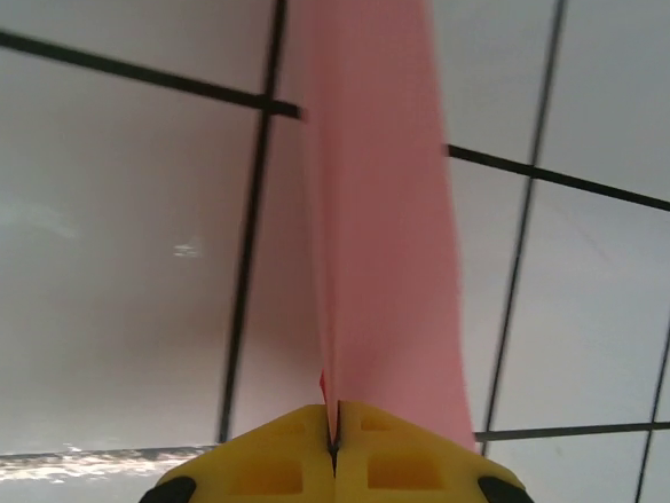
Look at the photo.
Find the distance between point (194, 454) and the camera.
12.6 cm
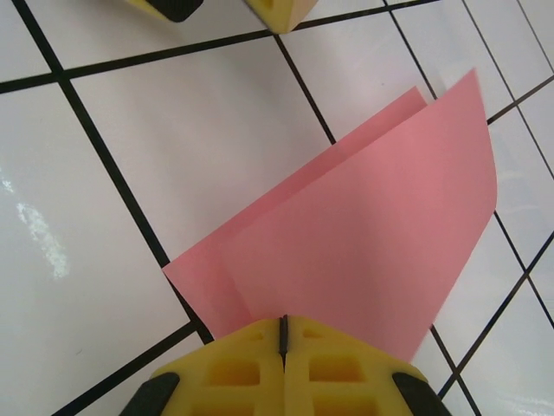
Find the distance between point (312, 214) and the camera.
15.5 cm
